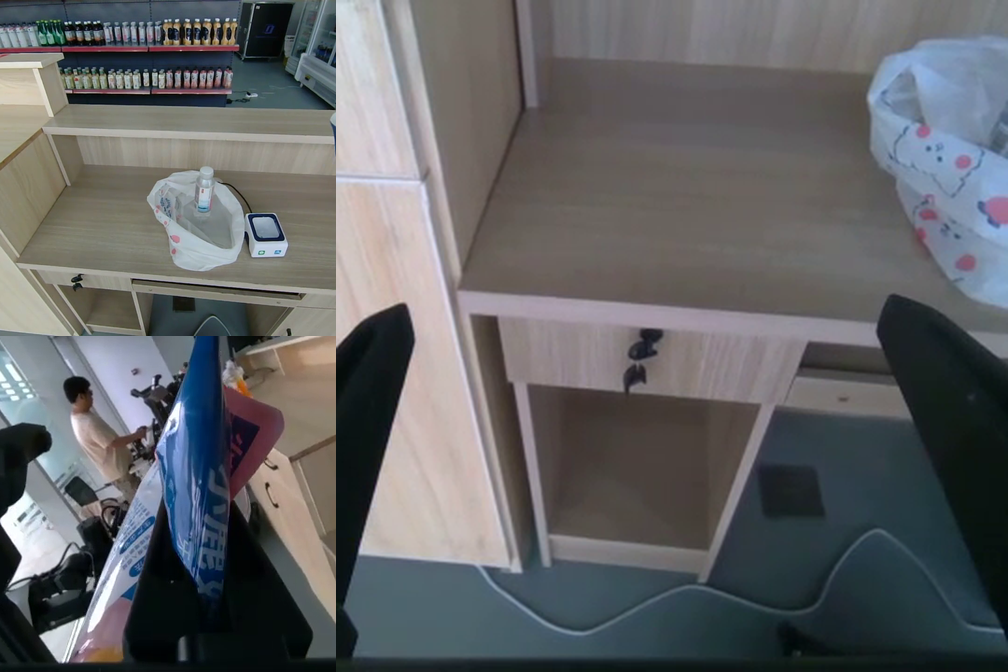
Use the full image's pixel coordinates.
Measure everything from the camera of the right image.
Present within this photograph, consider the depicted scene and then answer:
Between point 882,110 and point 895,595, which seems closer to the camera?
point 882,110

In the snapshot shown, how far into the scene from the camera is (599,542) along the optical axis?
35.78 inches

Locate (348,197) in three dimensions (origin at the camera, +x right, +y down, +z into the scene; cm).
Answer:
(-23.3, -10.1, 41.2)

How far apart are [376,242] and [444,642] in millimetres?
692

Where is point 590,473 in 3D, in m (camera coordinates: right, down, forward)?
(-0.131, 0.220, 0.960)

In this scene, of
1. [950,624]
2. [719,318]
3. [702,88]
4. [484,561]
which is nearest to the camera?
[719,318]

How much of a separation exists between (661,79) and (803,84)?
0.170 metres

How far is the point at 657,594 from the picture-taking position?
37.73 inches

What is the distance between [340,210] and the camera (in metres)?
0.420

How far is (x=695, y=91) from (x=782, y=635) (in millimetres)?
788

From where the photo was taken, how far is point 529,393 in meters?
0.624

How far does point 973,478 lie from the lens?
10.6 centimetres

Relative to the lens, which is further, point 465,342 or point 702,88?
point 702,88

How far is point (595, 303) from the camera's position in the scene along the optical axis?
19.48 inches

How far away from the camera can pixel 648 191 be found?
1.959 ft

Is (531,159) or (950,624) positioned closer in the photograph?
(531,159)

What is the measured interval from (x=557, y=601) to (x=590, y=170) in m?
0.672

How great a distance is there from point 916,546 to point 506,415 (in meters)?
0.750

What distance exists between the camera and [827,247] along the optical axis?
57.3 cm

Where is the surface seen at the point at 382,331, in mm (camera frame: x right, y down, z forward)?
(-56, -1, 111)

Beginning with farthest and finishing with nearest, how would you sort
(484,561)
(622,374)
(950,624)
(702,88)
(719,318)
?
(950,624) > (484,561) > (702,88) > (622,374) > (719,318)

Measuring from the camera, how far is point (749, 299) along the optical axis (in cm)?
51.6

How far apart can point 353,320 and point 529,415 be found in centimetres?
21.6
